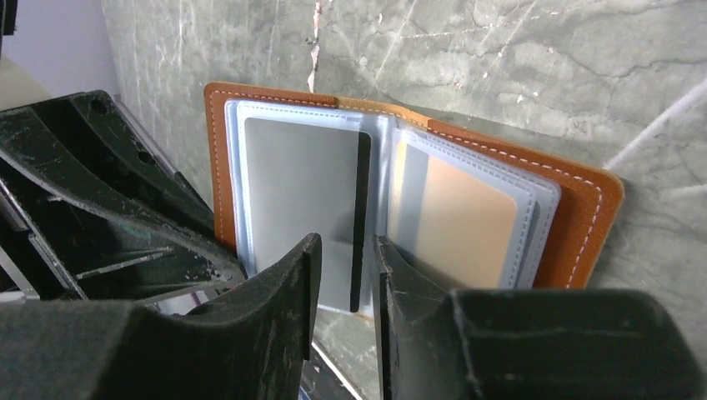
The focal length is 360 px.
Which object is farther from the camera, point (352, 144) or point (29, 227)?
point (29, 227)

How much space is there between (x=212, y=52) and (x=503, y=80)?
0.216 meters

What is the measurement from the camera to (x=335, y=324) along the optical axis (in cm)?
21.2

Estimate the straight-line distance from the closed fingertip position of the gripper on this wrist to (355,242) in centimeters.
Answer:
0.5

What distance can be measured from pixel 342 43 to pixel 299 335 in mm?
112

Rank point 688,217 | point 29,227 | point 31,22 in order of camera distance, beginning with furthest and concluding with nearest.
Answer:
point 31,22, point 29,227, point 688,217

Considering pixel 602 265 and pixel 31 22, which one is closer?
pixel 602 265

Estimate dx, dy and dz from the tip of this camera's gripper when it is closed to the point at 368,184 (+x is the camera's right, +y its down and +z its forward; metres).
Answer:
(0.009, -0.024, -0.009)

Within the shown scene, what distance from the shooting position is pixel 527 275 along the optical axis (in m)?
0.102

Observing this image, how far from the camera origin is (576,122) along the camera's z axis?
0.090 meters

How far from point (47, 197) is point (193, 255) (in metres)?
0.067

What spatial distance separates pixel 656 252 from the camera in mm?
84

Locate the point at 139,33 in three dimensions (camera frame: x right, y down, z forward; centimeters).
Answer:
(-23.4, -17.4, 37.9)

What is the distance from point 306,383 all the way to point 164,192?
173 mm

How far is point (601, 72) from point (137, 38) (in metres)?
0.455

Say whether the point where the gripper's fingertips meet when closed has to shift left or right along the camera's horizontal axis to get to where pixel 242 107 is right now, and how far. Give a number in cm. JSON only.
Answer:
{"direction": "left", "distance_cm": 4.2}

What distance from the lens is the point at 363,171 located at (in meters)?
0.139

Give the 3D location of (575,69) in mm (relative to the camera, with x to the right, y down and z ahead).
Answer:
(53, -31, 88)

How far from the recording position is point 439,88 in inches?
4.66

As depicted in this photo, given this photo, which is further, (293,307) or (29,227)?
(29,227)

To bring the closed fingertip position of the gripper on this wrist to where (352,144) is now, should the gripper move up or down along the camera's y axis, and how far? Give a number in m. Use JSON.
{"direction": "up", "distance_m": 0.039}

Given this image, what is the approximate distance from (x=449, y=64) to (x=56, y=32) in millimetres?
598

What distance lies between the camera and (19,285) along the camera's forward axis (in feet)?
0.545

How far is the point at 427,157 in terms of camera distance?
0.390ft

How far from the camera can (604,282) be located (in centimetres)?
9.5

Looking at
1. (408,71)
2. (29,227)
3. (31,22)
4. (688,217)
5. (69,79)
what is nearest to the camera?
(688,217)

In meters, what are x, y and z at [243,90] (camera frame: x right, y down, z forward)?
(-0.048, -0.044, 0.147)
